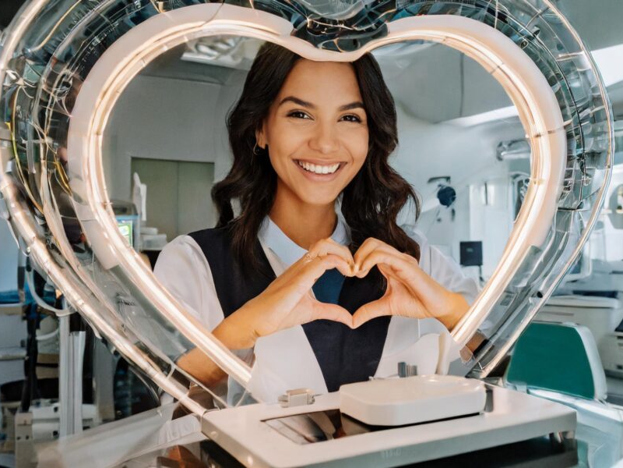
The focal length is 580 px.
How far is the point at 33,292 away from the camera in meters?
0.81

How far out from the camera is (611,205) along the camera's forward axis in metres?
2.91

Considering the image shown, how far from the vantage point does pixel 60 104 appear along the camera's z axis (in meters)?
0.70

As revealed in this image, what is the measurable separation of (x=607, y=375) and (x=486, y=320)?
2.37 m

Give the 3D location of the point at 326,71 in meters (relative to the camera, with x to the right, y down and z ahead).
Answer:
(0.02, -0.24, 0.84)

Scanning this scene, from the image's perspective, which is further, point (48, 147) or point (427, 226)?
point (427, 226)

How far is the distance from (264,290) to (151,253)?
0.56 feet

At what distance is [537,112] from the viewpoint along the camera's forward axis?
36.3 inches

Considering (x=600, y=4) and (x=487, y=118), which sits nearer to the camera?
(x=487, y=118)

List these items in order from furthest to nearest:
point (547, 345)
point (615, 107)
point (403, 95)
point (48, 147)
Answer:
1. point (547, 345)
2. point (615, 107)
3. point (403, 95)
4. point (48, 147)

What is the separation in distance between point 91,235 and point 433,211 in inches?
21.0

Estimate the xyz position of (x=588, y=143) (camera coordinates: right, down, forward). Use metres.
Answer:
(0.45, -0.15, 0.93)

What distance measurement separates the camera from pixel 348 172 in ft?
2.92

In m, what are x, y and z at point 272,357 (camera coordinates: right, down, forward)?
(-0.06, 0.18, 0.84)

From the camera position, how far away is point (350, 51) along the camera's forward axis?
811 millimetres

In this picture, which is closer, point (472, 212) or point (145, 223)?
point (145, 223)

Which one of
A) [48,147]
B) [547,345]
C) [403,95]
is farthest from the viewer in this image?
[547,345]

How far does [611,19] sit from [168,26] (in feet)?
6.62

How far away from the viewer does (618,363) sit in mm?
2803

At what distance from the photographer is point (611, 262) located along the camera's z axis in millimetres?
2845

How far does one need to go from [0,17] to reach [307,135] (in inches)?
20.7

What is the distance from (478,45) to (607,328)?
7.78 ft

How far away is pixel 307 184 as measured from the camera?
86 centimetres
